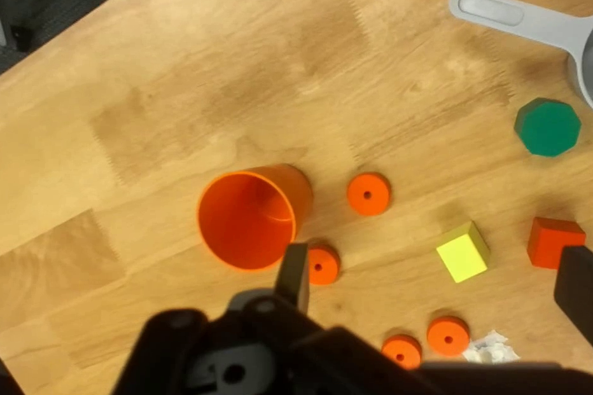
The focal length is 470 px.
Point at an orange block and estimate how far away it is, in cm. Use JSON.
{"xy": [557, 234], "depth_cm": 34.9}
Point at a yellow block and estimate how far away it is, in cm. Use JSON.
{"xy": [463, 250], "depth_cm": 36.8}
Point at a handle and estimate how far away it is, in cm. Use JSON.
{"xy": [545, 25], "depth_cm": 28.7}
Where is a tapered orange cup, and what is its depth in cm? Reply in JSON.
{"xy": [254, 205], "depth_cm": 41.8}
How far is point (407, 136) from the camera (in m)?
0.381
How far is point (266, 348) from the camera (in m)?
0.107
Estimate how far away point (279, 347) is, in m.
0.101
